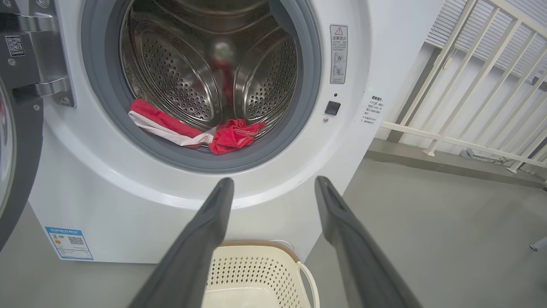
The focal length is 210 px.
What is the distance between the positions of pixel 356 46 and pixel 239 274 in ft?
1.705

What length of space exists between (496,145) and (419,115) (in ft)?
2.154

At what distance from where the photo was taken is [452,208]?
3.318 feet

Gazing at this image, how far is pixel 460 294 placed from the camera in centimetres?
60.5

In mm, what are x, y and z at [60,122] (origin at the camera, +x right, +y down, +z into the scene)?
(-310, -39, 288)

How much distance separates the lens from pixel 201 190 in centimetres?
39.7

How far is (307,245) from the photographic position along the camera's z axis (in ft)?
1.692

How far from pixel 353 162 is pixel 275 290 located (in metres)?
0.349

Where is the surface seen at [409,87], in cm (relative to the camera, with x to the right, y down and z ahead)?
(83.9, -38.3, 125.9)

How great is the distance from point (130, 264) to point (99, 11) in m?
0.511

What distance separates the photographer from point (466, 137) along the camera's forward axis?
1.375 meters

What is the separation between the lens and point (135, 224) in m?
0.395

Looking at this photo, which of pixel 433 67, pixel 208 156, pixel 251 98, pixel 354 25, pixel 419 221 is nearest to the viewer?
pixel 354 25

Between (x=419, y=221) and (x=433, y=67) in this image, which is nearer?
(x=419, y=221)

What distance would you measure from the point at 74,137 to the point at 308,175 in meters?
0.385

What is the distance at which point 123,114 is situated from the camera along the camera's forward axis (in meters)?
0.302

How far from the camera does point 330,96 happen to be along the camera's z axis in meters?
0.337

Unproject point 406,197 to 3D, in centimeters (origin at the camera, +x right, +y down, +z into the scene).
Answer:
(65.2, 23.7, 100.5)

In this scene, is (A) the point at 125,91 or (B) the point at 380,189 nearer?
(A) the point at 125,91

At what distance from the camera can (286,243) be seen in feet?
1.636

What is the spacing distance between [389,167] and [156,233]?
4.117 ft

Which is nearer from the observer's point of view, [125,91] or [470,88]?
[125,91]

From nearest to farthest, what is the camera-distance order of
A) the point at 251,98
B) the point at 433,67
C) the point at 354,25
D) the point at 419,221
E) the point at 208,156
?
the point at 354,25
the point at 208,156
the point at 251,98
the point at 419,221
the point at 433,67
